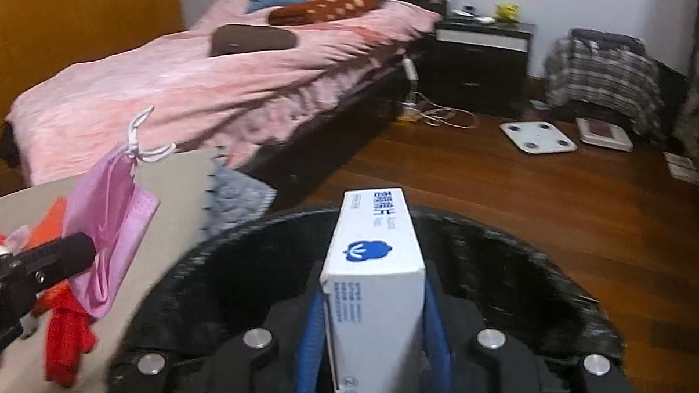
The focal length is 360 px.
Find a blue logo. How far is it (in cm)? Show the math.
Pixel: (367, 251)
Opposite edges: (345, 251), (390, 251)
Size in pixels = 390 - 345 = 45 px
Actual size ≈ 1.5 cm
Distance from the camera = focal length · actual size / size in pixels = 360 · 1.5 / 45 = 12.0 cm
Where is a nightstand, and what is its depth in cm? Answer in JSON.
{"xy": [484, 61], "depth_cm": 164.1}
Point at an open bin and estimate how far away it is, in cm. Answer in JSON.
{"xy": [518, 270], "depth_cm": 28.4}
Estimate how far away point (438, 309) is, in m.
0.094
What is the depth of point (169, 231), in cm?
34.5
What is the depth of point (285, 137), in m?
1.073
